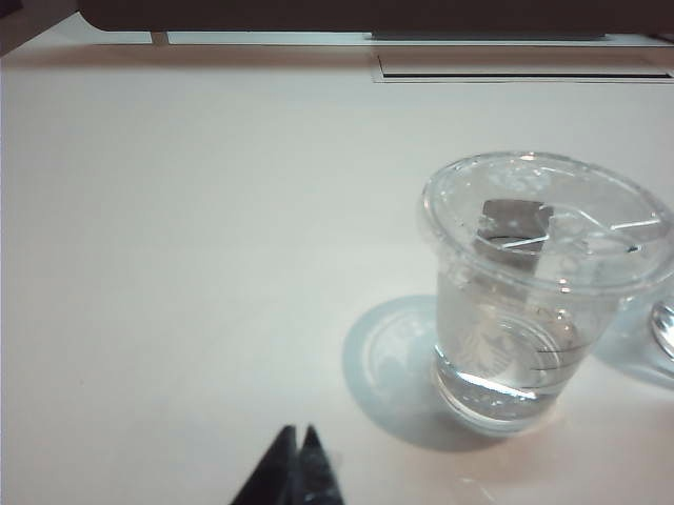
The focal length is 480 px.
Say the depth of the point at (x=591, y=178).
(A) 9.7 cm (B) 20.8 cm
(B) 20.8 cm
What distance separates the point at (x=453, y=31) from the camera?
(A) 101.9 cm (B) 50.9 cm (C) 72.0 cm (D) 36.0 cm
(C) 72.0 cm
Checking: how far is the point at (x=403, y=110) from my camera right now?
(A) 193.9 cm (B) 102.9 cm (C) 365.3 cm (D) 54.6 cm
(D) 54.6 cm
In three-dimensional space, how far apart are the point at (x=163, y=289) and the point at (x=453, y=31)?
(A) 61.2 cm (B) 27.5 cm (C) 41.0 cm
(A) 61.2 cm
